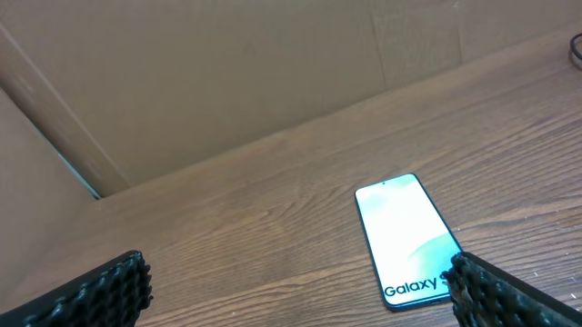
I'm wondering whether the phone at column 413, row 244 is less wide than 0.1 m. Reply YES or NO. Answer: YES
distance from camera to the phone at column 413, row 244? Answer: about 27.1 cm
